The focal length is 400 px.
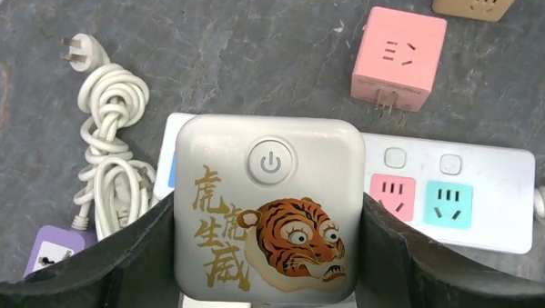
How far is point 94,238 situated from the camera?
0.36 m

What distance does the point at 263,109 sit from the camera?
0.37m

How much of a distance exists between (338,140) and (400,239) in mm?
34

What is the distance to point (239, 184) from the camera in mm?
113

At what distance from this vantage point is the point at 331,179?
4.47 inches

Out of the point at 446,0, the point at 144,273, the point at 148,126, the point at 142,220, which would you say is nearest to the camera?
the point at 144,273

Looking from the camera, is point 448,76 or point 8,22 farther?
point 8,22

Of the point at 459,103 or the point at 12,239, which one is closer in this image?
the point at 459,103

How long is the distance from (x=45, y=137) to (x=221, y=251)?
14.31 inches

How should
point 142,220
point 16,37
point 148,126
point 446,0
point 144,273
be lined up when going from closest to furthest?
point 144,273, point 142,220, point 446,0, point 148,126, point 16,37

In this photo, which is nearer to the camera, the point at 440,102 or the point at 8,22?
the point at 440,102

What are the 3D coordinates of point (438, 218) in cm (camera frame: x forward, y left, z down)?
(29.7, -12.5, 4.9)

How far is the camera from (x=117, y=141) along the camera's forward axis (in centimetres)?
37.4

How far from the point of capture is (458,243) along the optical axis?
0.960 feet

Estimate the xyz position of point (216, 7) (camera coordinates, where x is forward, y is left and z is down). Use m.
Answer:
(0.395, 0.057, -0.148)

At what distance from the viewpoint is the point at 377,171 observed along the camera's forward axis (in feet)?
1.02

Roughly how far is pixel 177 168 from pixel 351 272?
59 millimetres

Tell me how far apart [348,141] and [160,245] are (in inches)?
2.34

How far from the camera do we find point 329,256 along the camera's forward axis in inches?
4.46

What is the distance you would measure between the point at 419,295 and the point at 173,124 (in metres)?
0.30

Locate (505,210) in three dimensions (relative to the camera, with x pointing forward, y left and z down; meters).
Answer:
(0.289, -0.172, 0.042)

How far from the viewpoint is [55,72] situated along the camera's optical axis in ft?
1.36

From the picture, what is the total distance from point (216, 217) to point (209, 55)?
300 mm
